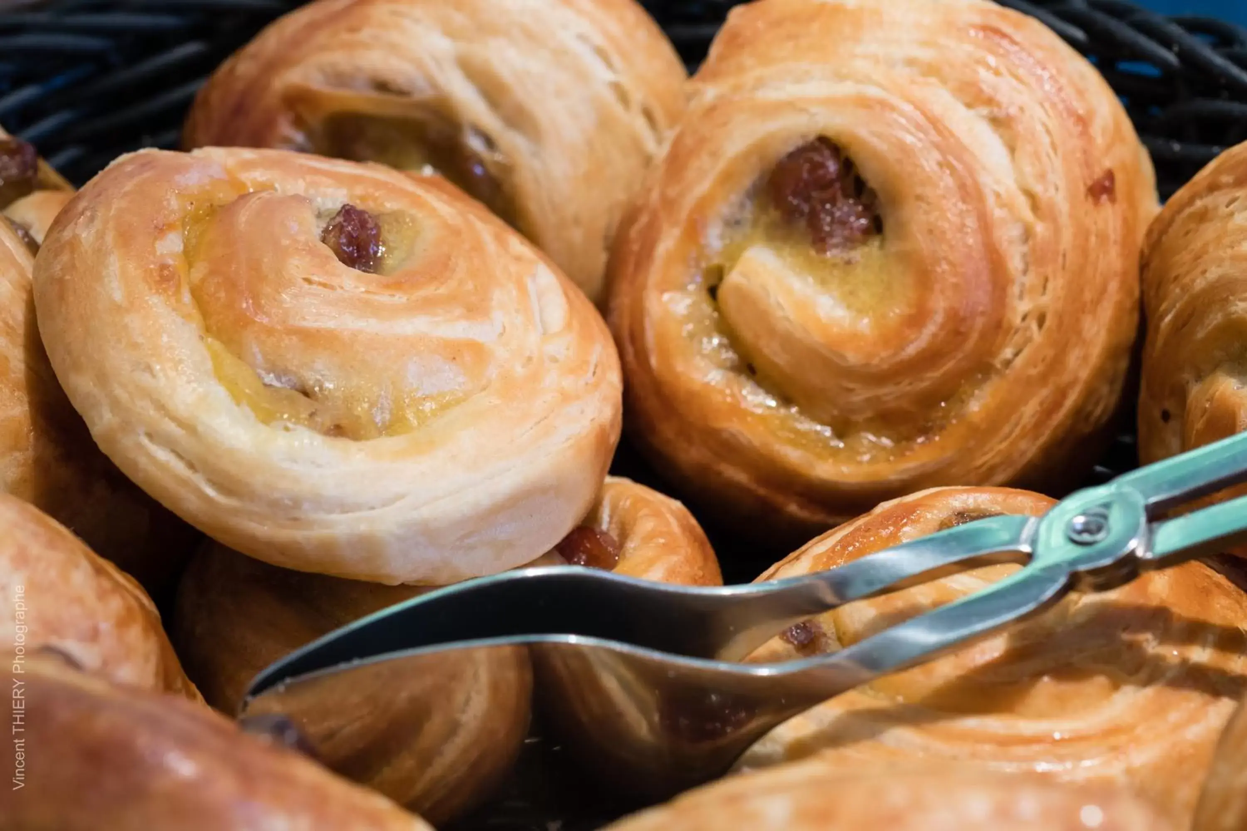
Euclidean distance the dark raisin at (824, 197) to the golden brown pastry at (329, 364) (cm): 9.3
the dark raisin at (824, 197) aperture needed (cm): 1.4
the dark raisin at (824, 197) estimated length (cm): 1.9
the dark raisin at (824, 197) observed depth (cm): 27.9
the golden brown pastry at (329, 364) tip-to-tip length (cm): 8.6
